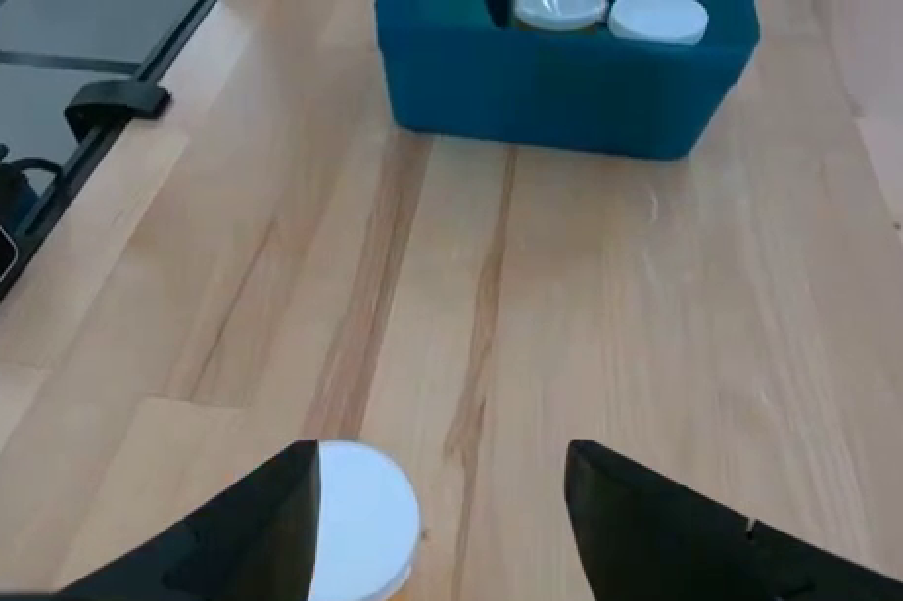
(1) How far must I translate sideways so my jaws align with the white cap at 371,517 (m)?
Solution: 0.013 m to the left, more or less.
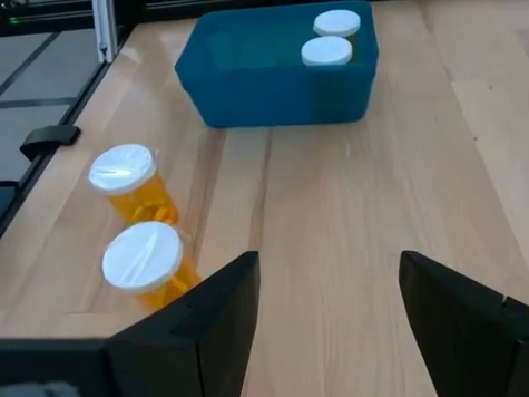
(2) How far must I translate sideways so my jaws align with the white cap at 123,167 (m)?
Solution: 0.130 m to the left, more or less.
